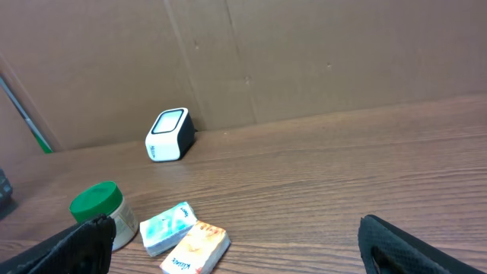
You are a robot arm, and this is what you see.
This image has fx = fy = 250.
[request] Current distance from fingertips to the green cap, in cm?
[reply] 32.1
